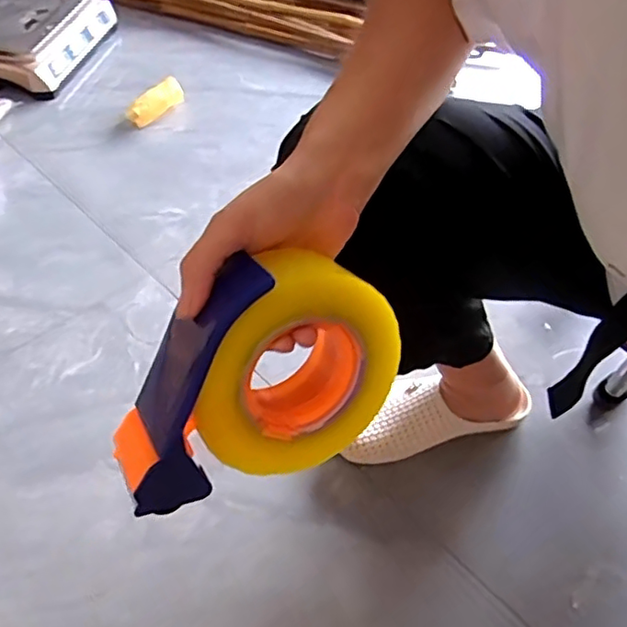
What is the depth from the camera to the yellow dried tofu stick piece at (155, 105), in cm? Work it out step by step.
Edge pixels: (129, 120), (180, 85)
True size across the view ~ 12.1 cm
Size in the image = sqrt((180 - 129)**2 + (120 - 85)**2) = 62 px
Focal length ~ 590 px
Depth = focal length * true size / size in the image = 590 * 12.1 / 62 = 115.1 cm
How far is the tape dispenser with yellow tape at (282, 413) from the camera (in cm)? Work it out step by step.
Edge pixels: (142, 384), (393, 382)
True size across the view ~ 15.1 cm
Size in the image = sqrt((393 - 142)**2 + (384 - 382)**2) = 251 px
Depth = focal length * true size / size in the image = 590 * 15.1 / 251 = 35.5 cm
